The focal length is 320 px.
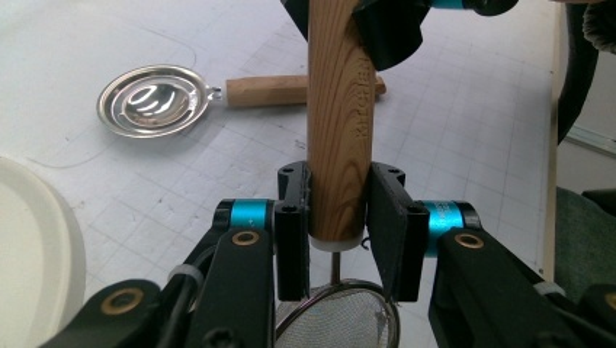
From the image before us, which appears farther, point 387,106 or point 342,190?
point 387,106

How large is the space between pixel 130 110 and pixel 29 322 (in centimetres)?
12.7

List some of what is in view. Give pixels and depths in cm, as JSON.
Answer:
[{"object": "spare metal strainer", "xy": [154, 100], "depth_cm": 21.5}]

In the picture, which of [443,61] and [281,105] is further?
[443,61]

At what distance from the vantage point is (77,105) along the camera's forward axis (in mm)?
225

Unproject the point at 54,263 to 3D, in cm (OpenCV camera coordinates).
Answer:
(-12.3, 4.4, 15.2)

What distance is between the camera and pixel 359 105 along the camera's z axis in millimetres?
83

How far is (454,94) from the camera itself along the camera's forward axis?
0.26m

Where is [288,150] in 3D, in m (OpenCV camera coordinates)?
(-0.013, -0.015, 0.213)

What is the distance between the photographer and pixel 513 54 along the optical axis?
11.64 inches

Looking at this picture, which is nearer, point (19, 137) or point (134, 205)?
point (134, 205)

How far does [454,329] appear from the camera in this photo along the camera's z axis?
0.213 ft

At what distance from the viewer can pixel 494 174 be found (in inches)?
8.39

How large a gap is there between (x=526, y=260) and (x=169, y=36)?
12.44 inches

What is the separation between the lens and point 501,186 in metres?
0.21

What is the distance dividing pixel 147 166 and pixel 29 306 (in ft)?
0.30

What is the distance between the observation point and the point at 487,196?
0.20 meters

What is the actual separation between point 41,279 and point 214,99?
14.8 cm
